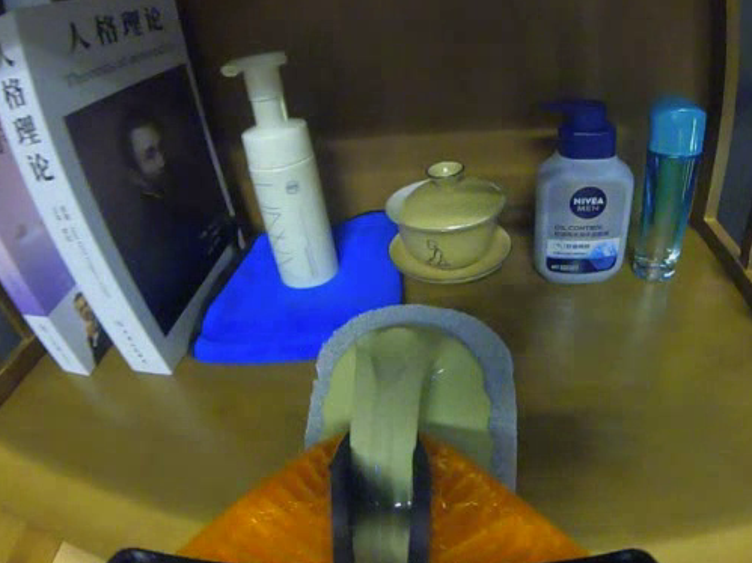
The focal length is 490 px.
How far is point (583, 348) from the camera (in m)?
0.275
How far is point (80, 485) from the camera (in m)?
0.210
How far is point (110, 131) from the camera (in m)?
0.243
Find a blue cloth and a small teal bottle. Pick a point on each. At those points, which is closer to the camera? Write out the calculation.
Blue cloth: pixel (270, 324), depth ≈ 29.6 cm
Small teal bottle: pixel (678, 121), depth ≈ 24.8 cm
Depths: 24.8 < 29.6
Answer: small teal bottle
